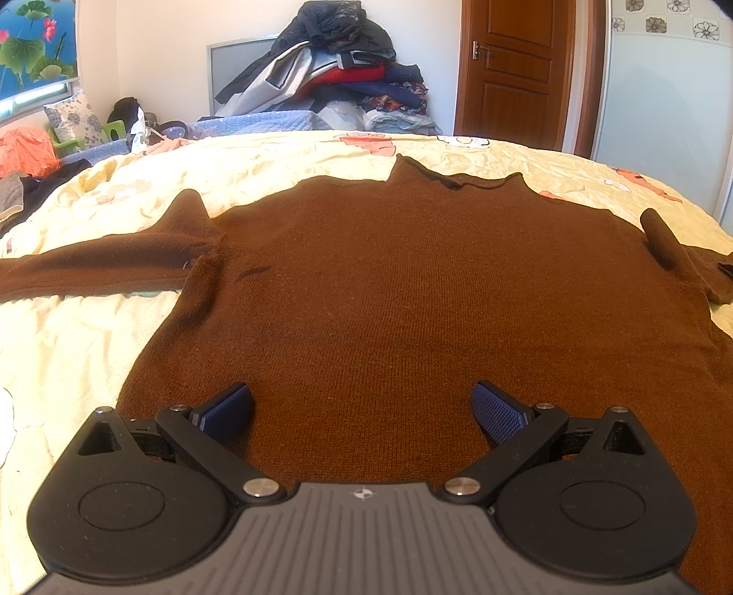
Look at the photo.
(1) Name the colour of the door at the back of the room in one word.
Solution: Brown
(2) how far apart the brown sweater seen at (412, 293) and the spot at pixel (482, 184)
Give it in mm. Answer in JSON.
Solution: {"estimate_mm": 236}
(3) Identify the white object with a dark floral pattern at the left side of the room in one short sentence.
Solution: It is a pillow.
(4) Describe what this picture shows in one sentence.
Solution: A gripper is held over a long-sleeved garment spread out on a bed, with a heap of clothes and a closed door in the background.
